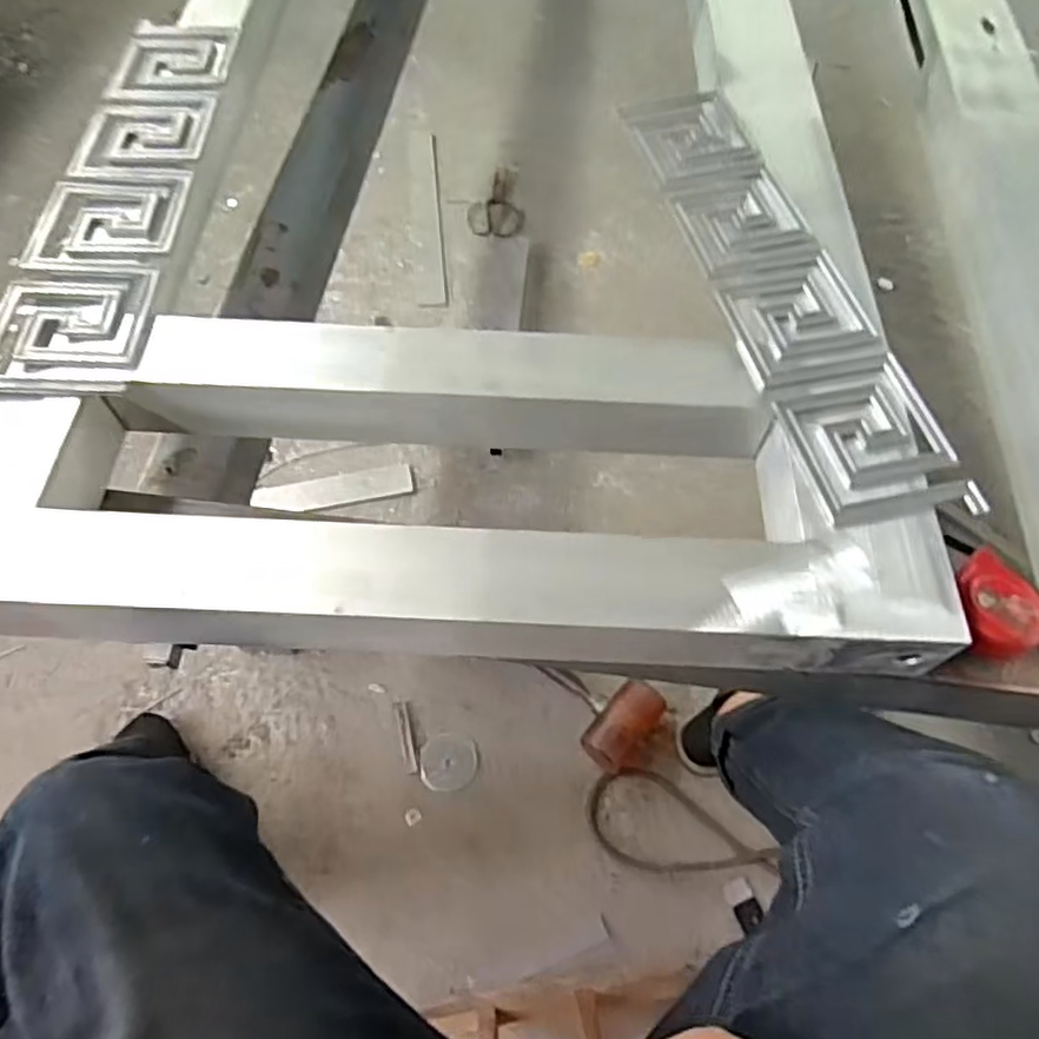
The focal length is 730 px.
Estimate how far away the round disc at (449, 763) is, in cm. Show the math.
Edge pixels: (419, 762), (479, 762)
Physical size across the view: about 7.6 cm
Apparent size = 479 - 419 = 60 px
Depth = focal length * physical size / apparent size = 730 * 7.6 / 60 = 92.5 cm
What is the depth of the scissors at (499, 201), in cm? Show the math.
Edge pixels: (499, 166), (499, 238)
Physical size across the view: about 14.2 cm
Apparent size = 238 - 166 = 72 px
Depth = focal length * physical size / apparent size = 730 * 14.2 / 72 = 144.0 cm
